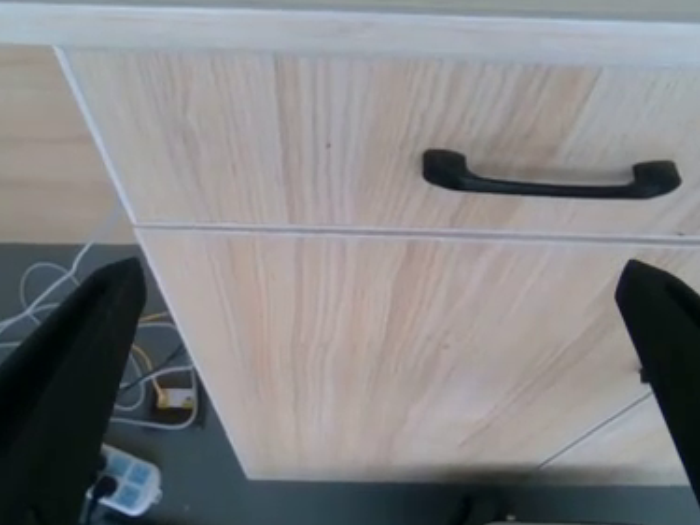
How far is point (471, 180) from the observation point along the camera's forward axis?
301mm

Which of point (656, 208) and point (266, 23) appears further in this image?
point (656, 208)

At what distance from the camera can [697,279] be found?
16.20 inches

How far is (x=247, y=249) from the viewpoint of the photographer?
37.6cm

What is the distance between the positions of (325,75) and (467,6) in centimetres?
6.2

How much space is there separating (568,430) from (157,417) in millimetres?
628

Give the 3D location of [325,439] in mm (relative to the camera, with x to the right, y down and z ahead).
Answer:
(-29, 213, 735)

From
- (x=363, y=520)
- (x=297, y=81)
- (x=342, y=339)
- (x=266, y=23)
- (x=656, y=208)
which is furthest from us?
(x=363, y=520)

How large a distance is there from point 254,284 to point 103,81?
179 millimetres

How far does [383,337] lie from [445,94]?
24.9 cm

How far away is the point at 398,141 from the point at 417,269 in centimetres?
11.8

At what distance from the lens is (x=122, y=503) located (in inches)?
35.76

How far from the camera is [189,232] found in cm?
36.0

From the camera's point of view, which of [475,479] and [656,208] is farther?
[475,479]

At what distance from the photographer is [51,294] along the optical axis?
107.9 centimetres

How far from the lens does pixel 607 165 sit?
31.4 cm

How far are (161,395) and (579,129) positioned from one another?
86.4cm

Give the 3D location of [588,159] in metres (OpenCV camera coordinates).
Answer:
(0.117, -0.050, 0.309)

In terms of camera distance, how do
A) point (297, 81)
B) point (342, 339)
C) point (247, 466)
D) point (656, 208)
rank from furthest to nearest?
point (247, 466) > point (342, 339) > point (656, 208) > point (297, 81)

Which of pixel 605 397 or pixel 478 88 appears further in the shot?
pixel 605 397

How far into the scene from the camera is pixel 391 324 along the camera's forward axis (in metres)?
0.47

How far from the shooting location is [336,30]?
0.24 meters

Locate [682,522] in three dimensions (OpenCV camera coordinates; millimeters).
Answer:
(535, 418, 983)
